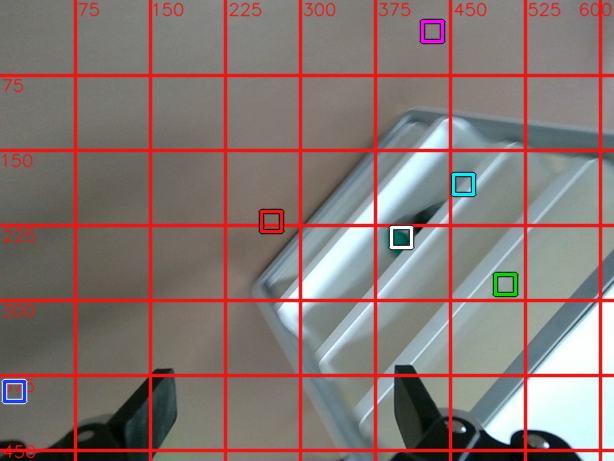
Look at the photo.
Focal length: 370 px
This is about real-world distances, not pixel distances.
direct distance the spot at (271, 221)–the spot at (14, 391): 32.3 centimeters
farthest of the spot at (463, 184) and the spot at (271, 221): the spot at (271, 221)
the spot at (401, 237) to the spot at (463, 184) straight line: 8.4 centimeters
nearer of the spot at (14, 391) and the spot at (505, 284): the spot at (505, 284)
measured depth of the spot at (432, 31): 41.3 centimeters
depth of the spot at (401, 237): 38.0 centimeters
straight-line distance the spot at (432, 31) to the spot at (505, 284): 30.5 centimeters
